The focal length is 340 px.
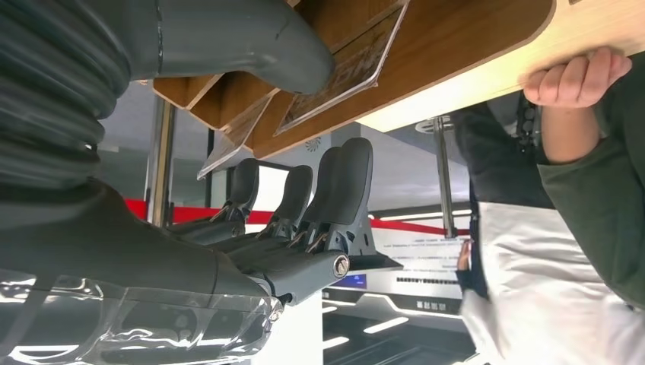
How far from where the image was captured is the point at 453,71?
0.127 metres

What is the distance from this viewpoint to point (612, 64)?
328 millimetres

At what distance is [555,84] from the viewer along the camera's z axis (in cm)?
35.8

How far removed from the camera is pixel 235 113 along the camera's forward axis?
0.739 ft

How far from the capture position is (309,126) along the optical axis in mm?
199
